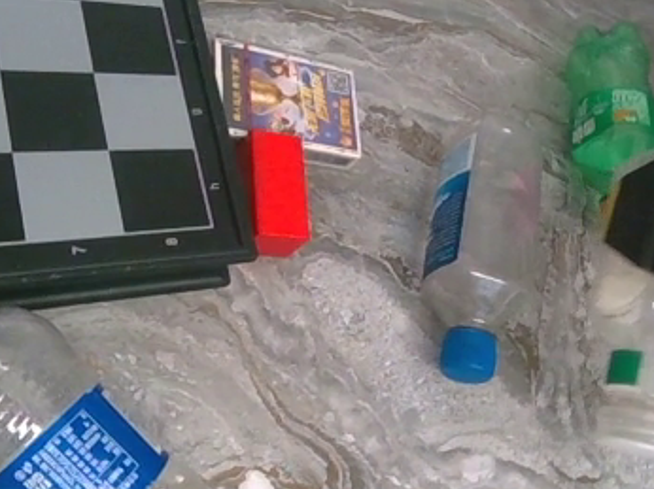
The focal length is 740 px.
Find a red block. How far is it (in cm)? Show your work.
Pixel: (271, 155)
Opposite edges: (269, 133), (282, 255)
Size in pixels = sqrt((282 - 269)**2 + (255 - 133)**2) = 123 px
Real size ~ 6.4 cm
Distance = focal length * real size / size in pixels = 740 * 6.4 / 123 = 38.5 cm
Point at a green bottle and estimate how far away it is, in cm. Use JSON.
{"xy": [615, 118], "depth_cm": 51.3}
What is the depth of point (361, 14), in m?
0.498
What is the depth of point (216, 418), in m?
0.354
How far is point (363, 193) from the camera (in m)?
0.445
